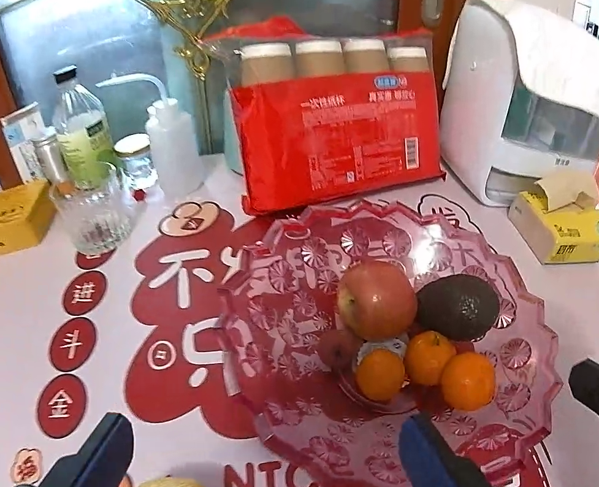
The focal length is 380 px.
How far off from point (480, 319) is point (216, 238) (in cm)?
28.9

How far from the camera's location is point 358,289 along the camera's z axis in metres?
0.301

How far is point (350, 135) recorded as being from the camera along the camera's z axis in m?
0.427

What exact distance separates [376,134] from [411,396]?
302mm

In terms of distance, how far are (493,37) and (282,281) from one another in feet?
1.273

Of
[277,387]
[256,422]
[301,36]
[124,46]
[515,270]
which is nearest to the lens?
[256,422]

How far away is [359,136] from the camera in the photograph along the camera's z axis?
0.434 m

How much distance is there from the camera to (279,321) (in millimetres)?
304

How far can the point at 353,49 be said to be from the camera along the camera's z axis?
0.414m

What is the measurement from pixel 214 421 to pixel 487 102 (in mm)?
472

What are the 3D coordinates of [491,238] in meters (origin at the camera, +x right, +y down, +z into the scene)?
(0.251, -0.017, 0.451)

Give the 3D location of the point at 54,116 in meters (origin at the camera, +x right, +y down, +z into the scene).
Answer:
(-0.311, -0.185, 0.405)

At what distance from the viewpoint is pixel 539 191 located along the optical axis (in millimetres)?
444

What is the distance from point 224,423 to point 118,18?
54.2 centimetres

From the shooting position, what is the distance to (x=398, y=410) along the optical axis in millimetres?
276

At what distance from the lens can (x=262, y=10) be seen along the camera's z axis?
47.1cm

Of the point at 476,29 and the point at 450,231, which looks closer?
the point at 450,231

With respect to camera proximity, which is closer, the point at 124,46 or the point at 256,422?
the point at 256,422

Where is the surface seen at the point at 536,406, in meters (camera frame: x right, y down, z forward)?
(0.177, 0.107, 0.217)

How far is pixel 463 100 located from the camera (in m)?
0.470

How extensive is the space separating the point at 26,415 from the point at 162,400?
139 millimetres

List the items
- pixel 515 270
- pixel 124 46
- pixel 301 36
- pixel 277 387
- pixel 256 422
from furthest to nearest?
1. pixel 124 46
2. pixel 301 36
3. pixel 515 270
4. pixel 277 387
5. pixel 256 422

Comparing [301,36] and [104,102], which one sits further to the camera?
[104,102]
